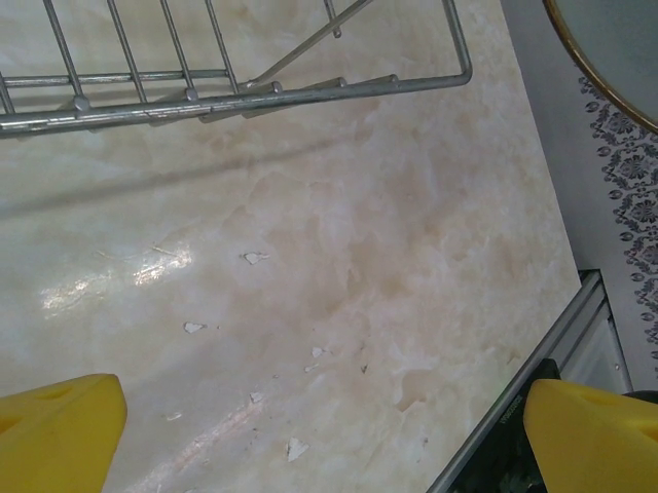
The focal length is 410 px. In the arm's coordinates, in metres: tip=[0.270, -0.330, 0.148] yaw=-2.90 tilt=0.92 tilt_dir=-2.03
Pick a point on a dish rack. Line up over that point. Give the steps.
Dish rack: at (257, 97)
Going straight down, the gripper lands at: (147, 361)
Offset right in the image ≈ -0.015 m (as if seen from straight overhead; perspective puts the point's pixel right of the landing spot)
Offset up in the image ≈ 0.077 m
Image right, in the arm's axes = (cos(yaw), sin(yaw)) = (cos(-2.90), sin(-2.90)) = (-0.971, -0.239)
Image up, in the arm's axes = (-sin(yaw), cos(yaw)) = (0.239, -0.971)
Move = offset right · image right + offset up · image up = -0.015 · (-0.971, -0.239) + 0.077 · (0.239, -0.971) = (0.033, -0.071) m
Target = tip + move = (0.270, -0.330) + (0.033, -0.071) = (0.303, -0.401) m
Length of the move = √(0.033² + (-0.071)²) = 0.078 m
Lined up already (within 0.02 m)? 0.078 ≥ 0.02, so no
